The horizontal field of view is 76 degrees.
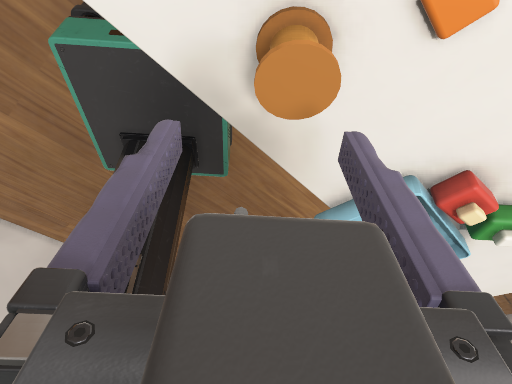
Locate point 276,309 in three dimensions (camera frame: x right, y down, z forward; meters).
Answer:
(0.002, 0.013, 0.037)

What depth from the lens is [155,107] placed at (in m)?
0.854

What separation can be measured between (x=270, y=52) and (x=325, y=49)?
3.3 cm

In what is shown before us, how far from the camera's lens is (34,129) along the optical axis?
1.247m

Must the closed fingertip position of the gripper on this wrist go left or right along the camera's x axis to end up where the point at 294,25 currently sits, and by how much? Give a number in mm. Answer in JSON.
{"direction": "right", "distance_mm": 24}

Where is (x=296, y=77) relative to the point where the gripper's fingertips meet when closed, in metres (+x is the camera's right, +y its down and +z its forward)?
(0.023, -0.047, 0.041)

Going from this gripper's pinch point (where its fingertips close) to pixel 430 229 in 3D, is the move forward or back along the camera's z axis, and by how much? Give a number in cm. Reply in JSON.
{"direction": "back", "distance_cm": 6.4}

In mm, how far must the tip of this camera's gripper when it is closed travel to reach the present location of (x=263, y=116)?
135

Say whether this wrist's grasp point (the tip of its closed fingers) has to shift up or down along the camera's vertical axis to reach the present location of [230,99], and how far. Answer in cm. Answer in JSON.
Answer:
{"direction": "up", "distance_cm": 5.4}

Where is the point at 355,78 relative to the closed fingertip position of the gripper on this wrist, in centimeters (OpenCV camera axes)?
(7.7, -6.5, 9.6)

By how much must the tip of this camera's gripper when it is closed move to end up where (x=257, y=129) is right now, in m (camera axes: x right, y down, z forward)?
(-0.001, -0.033, 0.141)

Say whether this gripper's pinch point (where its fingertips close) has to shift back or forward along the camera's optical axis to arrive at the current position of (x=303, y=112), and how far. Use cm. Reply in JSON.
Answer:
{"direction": "forward", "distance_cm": 6.2}

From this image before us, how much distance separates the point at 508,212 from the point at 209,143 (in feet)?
2.400

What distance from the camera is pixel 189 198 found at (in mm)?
1568

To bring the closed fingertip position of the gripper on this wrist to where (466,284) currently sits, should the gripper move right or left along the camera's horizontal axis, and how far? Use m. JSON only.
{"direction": "right", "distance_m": 0.051}

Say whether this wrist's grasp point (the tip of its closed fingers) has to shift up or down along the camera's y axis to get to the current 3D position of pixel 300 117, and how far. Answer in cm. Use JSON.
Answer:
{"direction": "up", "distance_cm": 2.7}

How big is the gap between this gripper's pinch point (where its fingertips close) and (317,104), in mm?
77

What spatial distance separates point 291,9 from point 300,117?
0.071m

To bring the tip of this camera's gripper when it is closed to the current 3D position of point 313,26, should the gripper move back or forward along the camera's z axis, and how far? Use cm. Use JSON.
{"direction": "forward", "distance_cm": 6.0}

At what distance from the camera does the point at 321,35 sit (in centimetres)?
23.1
